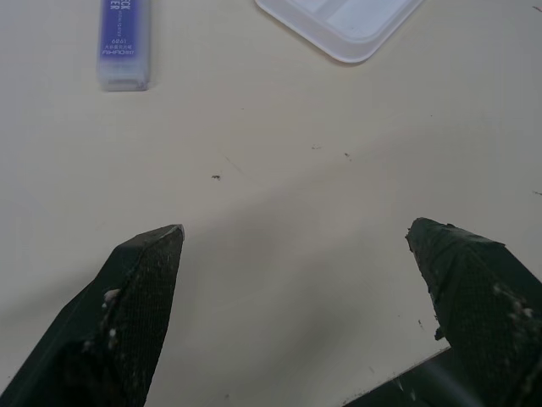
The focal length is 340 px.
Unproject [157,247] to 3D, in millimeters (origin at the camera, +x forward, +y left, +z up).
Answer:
(81, 27, -10)

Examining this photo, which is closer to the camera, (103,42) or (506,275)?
(506,275)

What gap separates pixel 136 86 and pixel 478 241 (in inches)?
6.87

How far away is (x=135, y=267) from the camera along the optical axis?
69mm

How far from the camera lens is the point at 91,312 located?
60 millimetres

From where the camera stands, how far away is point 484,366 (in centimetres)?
6.8

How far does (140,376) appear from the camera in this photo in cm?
6.8

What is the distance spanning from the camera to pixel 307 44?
0.205 metres

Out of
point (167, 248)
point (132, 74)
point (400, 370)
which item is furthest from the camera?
point (132, 74)

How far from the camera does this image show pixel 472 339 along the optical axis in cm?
7.2

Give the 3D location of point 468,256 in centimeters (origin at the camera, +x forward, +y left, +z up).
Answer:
(7.4, -4.4, -1.1)

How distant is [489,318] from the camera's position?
2.64 inches

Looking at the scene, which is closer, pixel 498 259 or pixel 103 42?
pixel 498 259

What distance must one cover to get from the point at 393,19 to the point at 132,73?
0.166m

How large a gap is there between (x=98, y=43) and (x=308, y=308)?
182mm

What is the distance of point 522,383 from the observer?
0.198 feet

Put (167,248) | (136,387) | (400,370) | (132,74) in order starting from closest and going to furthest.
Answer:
1. (136,387)
2. (167,248)
3. (400,370)
4. (132,74)

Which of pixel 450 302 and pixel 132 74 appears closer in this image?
pixel 450 302

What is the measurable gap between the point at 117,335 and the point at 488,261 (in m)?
0.076

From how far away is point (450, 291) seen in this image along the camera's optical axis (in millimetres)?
81

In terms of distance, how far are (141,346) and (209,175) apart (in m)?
0.112

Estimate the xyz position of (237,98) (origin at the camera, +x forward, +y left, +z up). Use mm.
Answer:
(188, 19, 60)

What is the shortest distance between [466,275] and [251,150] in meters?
0.126
